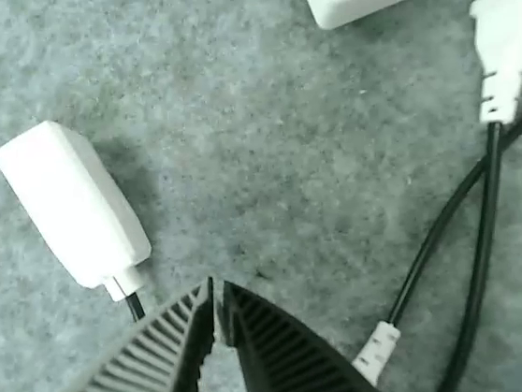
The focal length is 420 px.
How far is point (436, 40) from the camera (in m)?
0.140
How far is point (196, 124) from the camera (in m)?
0.148
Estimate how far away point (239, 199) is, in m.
0.147
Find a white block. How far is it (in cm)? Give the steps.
Position in the image: (72, 200)
Endpoints: (29, 130), (131, 293)
Span in pixels = sqrt((131 - 29)**2 + (293 - 130)**2) = 192 px
True span ~ 5.7 cm
Depth = focal length * true span / span in pixels = 420 * 5.7 / 192 = 12.5 cm
